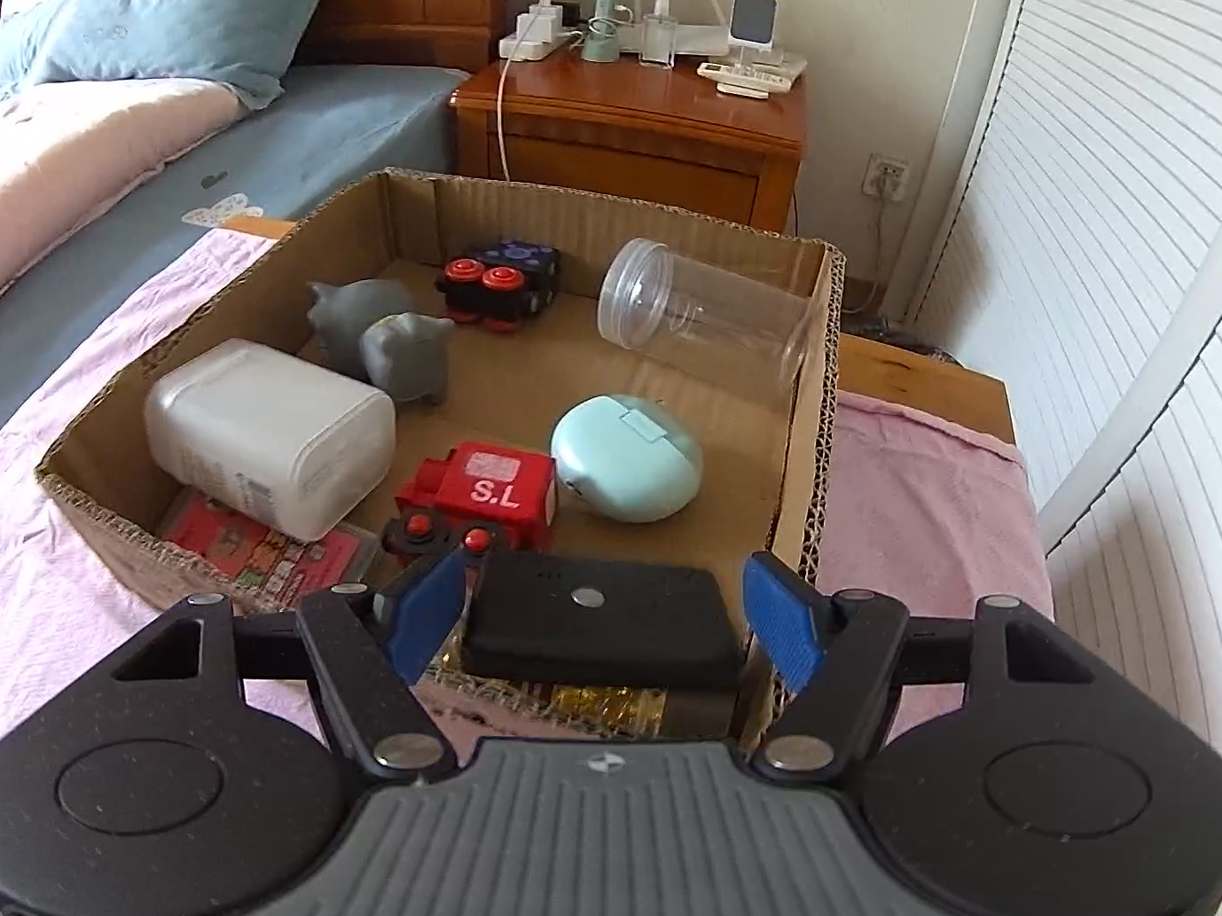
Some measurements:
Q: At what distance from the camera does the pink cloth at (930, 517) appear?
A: about 26.9 cm
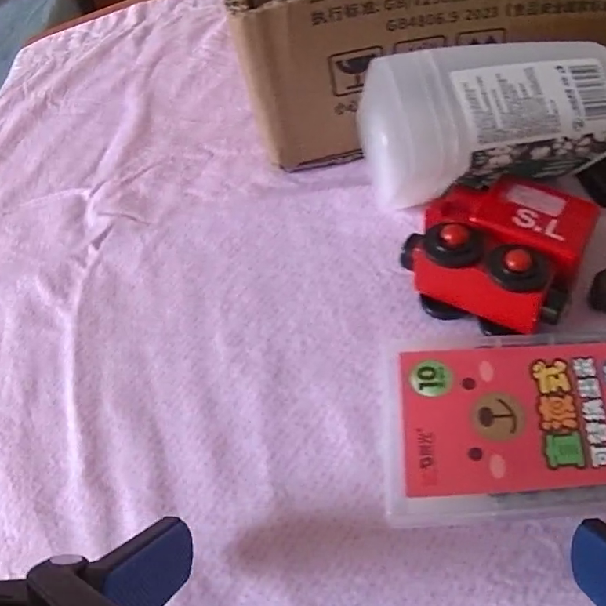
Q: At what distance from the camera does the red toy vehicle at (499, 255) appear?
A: about 16.3 cm
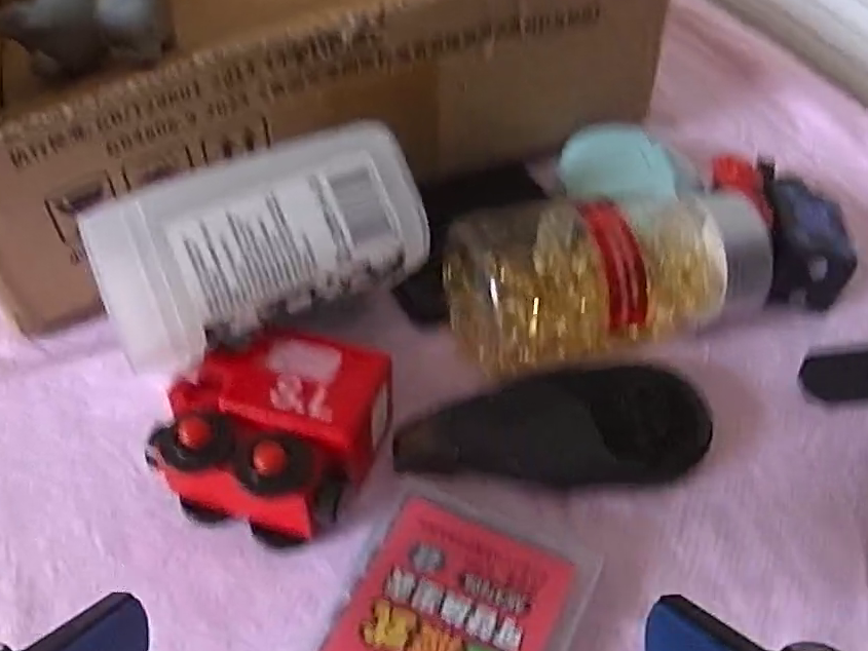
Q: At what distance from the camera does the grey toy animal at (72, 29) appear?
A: about 26.7 cm
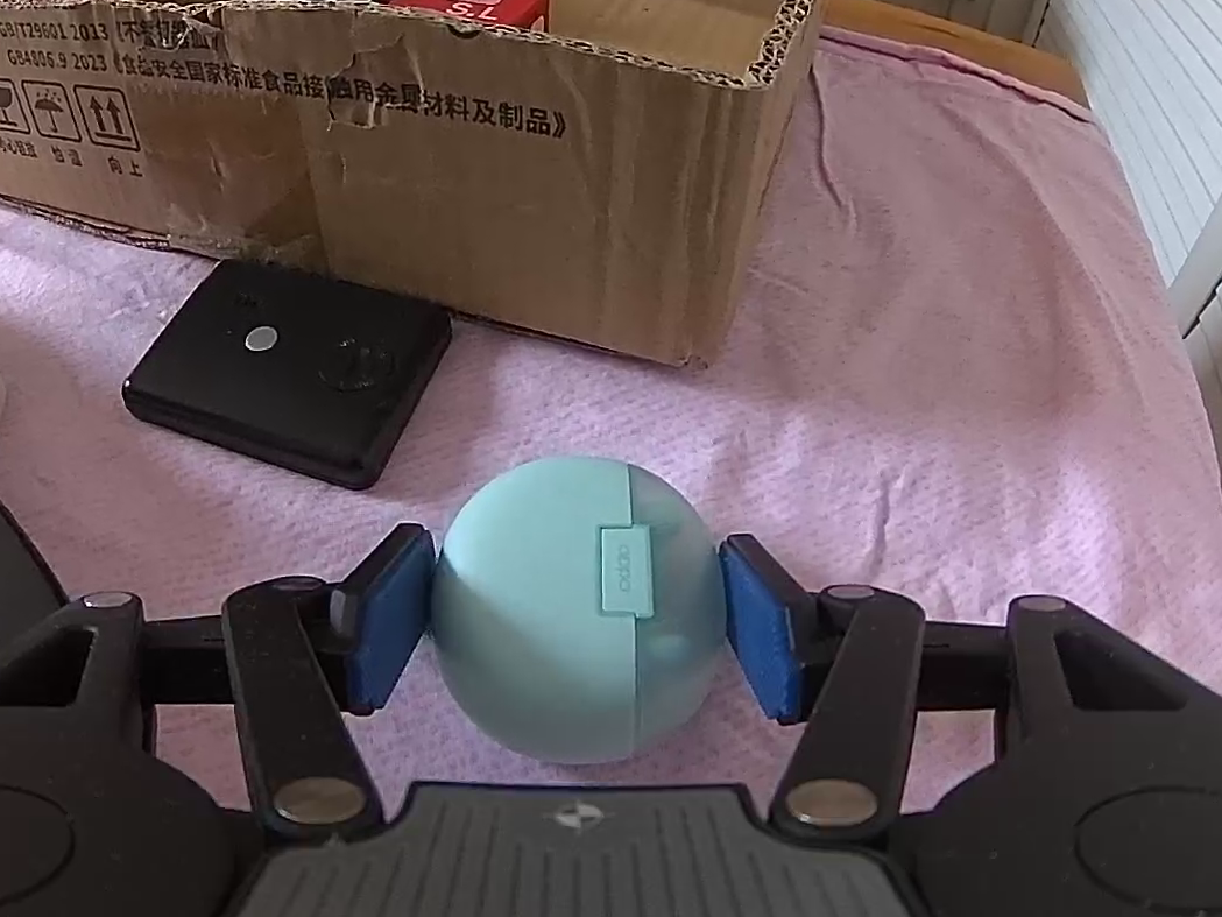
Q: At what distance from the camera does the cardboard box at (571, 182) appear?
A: about 16.7 cm
